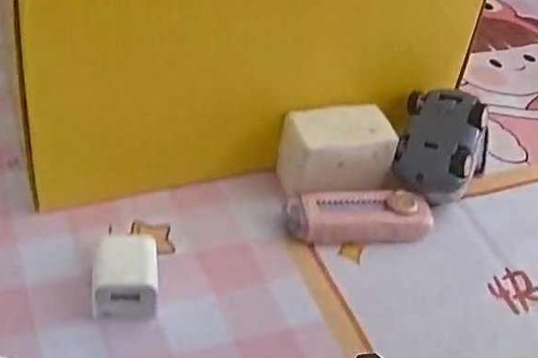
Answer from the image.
[request] Thinking about the actual objects, which is larger, the white charger cube seen at (334, 145) or the yellow box seen at (154, 82)?
[reply] The yellow box
[request] Horizontal direction for moving the white charger cube seen at (334, 145) to the yellow box seen at (154, 82)? (left/right)
[reply] Left
[request] Answer right or left: where is the grey toy car relative to the white charger cube seen at (334, 145) in the photo?
[reply] Right
[request] To be placed on the yellow box seen at (154, 82), does the grey toy car have to go down or up in the frame?
[reply] Up
[request] In the image, is the yellow box seen at (154, 82) up or down from the white charger cube seen at (334, 145)?
[reply] Up
